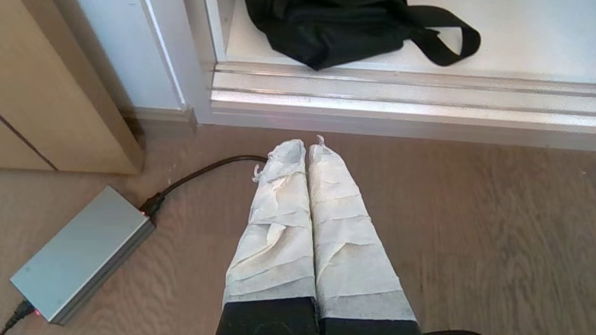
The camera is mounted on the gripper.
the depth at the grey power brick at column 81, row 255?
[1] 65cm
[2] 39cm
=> 1
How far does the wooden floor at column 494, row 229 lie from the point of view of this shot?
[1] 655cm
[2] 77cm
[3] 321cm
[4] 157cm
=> 2
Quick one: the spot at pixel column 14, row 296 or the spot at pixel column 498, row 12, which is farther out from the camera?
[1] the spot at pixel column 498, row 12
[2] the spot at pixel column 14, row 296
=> 1
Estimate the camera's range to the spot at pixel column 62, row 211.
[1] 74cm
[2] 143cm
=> 1
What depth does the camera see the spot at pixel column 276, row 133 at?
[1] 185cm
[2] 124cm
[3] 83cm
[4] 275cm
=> 3
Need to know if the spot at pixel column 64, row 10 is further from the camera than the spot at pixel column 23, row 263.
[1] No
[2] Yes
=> 1
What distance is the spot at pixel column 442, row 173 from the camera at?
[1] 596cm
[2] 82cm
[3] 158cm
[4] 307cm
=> 2
